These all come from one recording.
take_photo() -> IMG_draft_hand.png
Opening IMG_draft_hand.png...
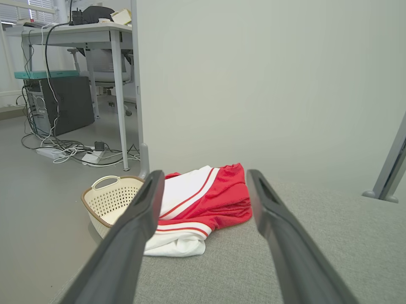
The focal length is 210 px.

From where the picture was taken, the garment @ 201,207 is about 32 cm away.
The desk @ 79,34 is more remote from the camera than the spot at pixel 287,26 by 54 cm.
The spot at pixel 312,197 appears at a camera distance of 42 cm.
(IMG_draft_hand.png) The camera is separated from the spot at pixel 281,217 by 7 cm.
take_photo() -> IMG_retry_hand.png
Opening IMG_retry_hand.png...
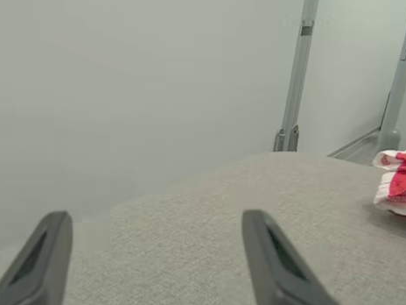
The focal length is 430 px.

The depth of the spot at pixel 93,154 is 70 cm.
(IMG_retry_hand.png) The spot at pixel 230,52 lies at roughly 92 cm from the camera.
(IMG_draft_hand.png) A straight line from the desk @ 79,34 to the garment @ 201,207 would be 136 cm long.
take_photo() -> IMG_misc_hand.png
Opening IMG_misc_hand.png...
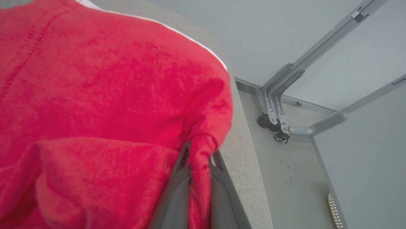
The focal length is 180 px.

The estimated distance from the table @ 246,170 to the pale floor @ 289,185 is 63 cm.
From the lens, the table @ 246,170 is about 19 cm away.
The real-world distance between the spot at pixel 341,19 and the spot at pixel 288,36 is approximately 18 cm.
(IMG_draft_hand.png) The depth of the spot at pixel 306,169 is 78 cm.
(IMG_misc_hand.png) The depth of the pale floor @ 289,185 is 69 cm.
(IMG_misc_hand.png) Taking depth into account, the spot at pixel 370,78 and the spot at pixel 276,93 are 47 cm apart.
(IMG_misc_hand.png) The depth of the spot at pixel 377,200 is 56 cm.
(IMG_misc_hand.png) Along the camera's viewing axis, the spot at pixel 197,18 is 60 cm out.
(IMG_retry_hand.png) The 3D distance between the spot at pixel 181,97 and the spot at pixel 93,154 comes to 22 cm.
